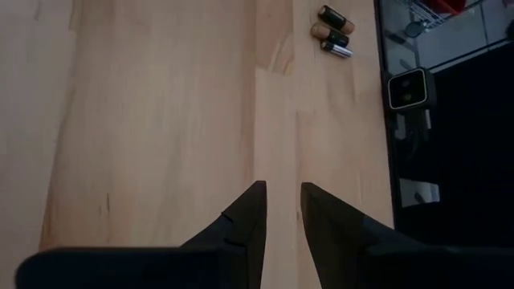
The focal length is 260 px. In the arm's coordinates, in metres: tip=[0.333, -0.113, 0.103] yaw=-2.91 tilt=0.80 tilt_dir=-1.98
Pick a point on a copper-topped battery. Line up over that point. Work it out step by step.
Copper-topped battery: pixel (322, 32)
Spot straight below the gripper: (199, 203)
Offset right in the picture ≈ 0.124 m
Offset up in the picture ≈ 0.191 m
Picture right, in the arm's axes = (cos(yaw), sin(yaw)) = (cos(-2.91), sin(-2.91)) = (-0.973, -0.230)
Picture up, in the arm's axes = (-sin(yaw), cos(yaw)) = (0.230, -0.973)
Move = offset right × picture right + offset up × picture up = 0.124 × (-0.973, -0.230) + 0.191 × (0.230, -0.973) = (-0.077, -0.214) m
Goal = tip + move = (0.333, -0.113) + (-0.077, -0.214) = (0.256, -0.327) m
Length of the move = √((-0.077)² + (-0.214)²) = 0.227 m
Lined up already (within 0.02 m)? 0.227 ≥ 0.02, so no
